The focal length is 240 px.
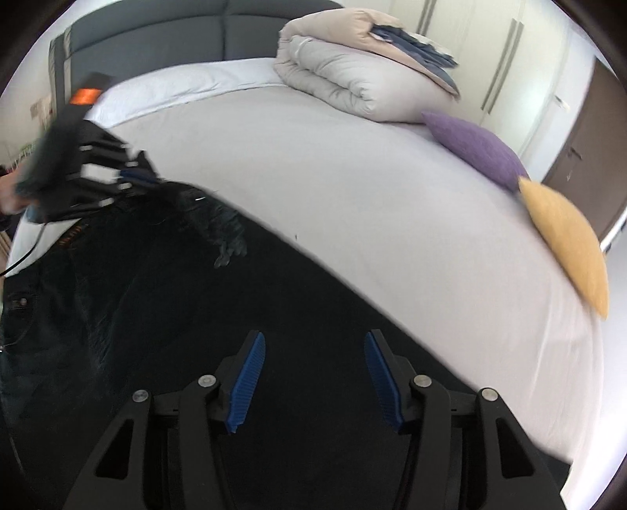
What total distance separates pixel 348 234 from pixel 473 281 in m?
0.20

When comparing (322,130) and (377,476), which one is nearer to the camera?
(377,476)

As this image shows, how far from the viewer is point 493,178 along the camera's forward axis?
55.7cm

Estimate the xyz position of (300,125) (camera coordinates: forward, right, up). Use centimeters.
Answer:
(51.9, -3.4, 36.5)

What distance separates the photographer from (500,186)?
1.876 feet

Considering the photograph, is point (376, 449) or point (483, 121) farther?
point (483, 121)

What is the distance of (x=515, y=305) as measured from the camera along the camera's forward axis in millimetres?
279

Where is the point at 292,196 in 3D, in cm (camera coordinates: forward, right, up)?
(33.5, -3.2, 11.0)

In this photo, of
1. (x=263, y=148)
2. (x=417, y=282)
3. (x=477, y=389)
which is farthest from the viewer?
(x=263, y=148)

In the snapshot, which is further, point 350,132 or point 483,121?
point 483,121

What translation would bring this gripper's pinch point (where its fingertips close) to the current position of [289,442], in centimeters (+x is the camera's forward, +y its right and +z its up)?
(0.0, -1.7, -7.4)

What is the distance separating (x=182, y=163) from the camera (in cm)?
35.2

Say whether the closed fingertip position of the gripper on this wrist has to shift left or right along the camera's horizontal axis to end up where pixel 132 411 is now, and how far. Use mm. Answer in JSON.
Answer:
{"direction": "left", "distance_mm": 60}

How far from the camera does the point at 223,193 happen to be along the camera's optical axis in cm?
31.5

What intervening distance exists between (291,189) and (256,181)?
5.7 cm

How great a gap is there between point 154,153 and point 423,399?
0.55 meters

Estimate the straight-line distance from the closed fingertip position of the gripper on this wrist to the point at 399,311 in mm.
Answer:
147

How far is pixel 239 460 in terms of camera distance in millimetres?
119

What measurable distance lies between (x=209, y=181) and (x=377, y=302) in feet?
0.97

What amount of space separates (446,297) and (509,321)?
0.12 m

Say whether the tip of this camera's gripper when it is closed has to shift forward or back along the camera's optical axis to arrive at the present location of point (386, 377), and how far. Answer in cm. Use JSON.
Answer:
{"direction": "back", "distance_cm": 4.2}

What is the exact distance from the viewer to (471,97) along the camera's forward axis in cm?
147.9

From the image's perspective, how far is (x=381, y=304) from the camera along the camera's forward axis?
24.8 cm

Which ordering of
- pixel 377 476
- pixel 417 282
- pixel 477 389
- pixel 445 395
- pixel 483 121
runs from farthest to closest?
pixel 483 121 → pixel 417 282 → pixel 477 389 → pixel 377 476 → pixel 445 395

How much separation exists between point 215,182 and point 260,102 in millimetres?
511

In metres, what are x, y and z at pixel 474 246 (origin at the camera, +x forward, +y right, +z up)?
(0.341, 0.269, 0.044)

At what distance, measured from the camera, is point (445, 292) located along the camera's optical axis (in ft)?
0.89
